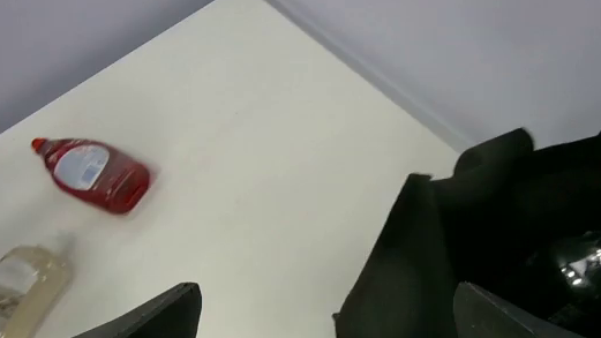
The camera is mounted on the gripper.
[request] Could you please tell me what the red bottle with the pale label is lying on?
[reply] The red bottle is lying on a white, table-like surface.
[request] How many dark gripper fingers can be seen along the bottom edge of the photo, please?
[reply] Two gripper fingers.
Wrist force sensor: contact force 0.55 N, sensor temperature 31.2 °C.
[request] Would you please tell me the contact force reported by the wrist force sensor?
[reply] The wrist force sensor reports a contact force of 0.55 N.
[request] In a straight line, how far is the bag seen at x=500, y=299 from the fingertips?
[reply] 5.5 cm
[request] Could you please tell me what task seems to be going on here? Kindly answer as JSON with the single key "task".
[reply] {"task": "apparently packing items from the table into a black bag"}
